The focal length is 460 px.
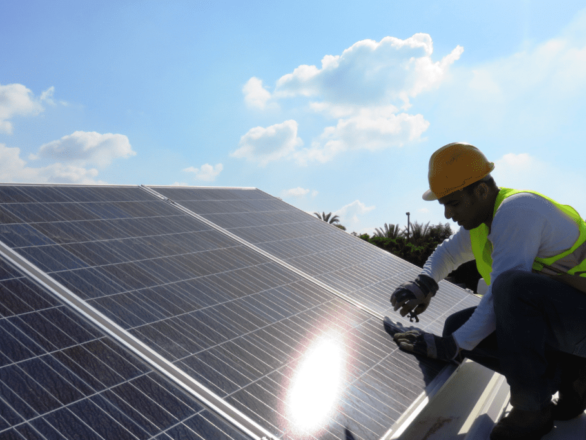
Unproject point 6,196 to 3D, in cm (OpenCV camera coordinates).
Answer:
(-340, -28, 552)

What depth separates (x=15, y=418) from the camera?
93.4 inches

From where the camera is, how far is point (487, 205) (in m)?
3.71

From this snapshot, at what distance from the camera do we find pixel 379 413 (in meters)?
3.29

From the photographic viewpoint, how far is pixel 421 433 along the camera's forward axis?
3.79 metres

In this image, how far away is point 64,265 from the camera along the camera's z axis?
13.7 ft

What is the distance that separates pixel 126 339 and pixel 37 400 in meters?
0.80

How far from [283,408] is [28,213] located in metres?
3.83

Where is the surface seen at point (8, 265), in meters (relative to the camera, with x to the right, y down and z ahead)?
(-2.34, 0.37, 3.84)

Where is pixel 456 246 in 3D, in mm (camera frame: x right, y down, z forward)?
(1728, 284, 4830)

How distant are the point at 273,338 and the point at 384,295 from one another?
2410mm

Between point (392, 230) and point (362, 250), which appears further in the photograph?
point (392, 230)

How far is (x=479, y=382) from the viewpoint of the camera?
186 inches

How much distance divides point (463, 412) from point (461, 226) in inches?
66.6

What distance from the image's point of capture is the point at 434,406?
13.9 ft

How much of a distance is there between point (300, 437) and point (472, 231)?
233cm

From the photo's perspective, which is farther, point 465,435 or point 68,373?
point 465,435

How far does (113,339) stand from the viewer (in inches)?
128

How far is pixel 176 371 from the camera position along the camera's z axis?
121 inches

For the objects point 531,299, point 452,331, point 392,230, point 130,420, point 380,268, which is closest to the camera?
point 130,420

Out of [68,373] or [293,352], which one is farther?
[293,352]

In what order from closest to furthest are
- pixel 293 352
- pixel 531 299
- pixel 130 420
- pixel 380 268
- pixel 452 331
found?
pixel 130 420 < pixel 531 299 < pixel 293 352 < pixel 452 331 < pixel 380 268

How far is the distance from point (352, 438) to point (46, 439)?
1749mm
